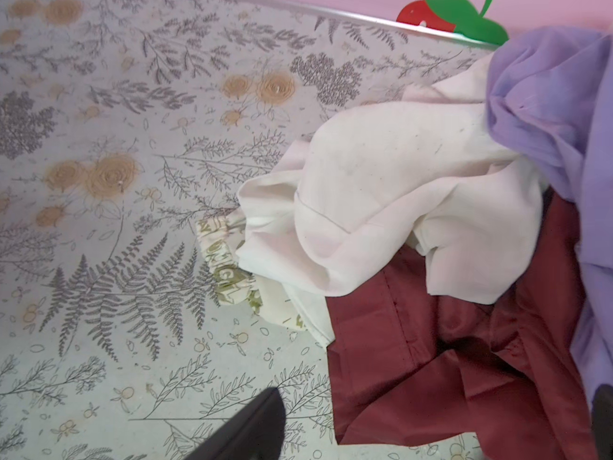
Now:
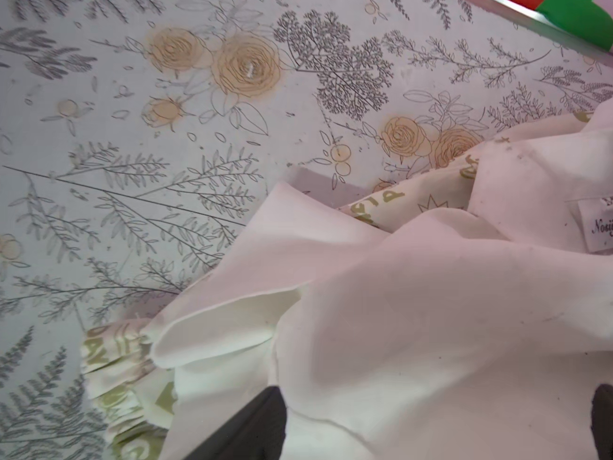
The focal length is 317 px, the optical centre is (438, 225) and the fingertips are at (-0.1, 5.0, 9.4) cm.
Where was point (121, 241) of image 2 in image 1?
[211, 185]
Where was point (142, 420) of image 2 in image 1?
[228, 260]
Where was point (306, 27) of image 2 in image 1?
[308, 62]
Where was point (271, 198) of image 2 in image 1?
[292, 143]
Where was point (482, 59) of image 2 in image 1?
[417, 62]
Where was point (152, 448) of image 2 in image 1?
[234, 273]
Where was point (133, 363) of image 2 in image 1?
[223, 232]
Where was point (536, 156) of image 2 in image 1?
[435, 89]
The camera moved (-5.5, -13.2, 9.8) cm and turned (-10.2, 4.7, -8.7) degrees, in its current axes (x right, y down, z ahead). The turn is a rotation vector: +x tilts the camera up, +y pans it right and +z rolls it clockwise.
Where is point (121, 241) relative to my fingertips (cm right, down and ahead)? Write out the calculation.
Same point in image 1: (211, 185)
Lens distortion: small
With the camera's turn undone = (211, 185) rotated by (10.2, -4.7, 8.7) degrees = (170, 80)
Shift in y = 80 - 241 = -161 px
Pixels from centre = 80 - 225 = -145 px
Depth = (focal length × move down - pixels from centre × move ahead) / shift = (317 × (-13.2) - (-145) × 9.8) / (-161) = (-4184.4 - (-1421)) / (-161) = -2763.4 / (-161) = 17.2 cm
Right of the camera = (x - centre x) × depth / focal length = (121 - 438) × 17.2 / 317 = -17.2 cm
Down from the camera = (y - centre y) × depth / focal length = (241 - 225) × 17.2 / 317 = 0.9 cm
Offset = (right, down, depth) - fingertips = (-17.2, 0.9, 17.2) - (-0.1, 5.0, 9.4) = (-17.1, -4.1, 7.8) cm
Between the fingers? no
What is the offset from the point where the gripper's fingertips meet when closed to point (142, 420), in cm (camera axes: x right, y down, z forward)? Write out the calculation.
Same point in image 1: (228, 260)
Lens distortion: small
With the camera's turn undone = (228, 260) rotated by (10.2, -4.7, 8.7) degrees = (188, 168)
Shift in y = 168 - 420 = -252 px
Pixels from centre = 168 - 225 = -57 px
Depth = (focal length × move down - pixels from centre × move ahead) / shift = (317 × (-13.2) - (-57) × 9.8) / (-252) = (-4184.4 - (-558.6)) / (-252) = -3625.8 / (-252) = 14.4 cm
Right of the camera ≈ -13.5 cm
Down from the camera ≈ 8.3 cm
Offset = (right, down, depth) - fingertips = (-13.5, 8.3, 14.4) - (-0.1, 5.0, 9.4) = (-13.4, 3.3, 5.0) cm
Between the fingers? no
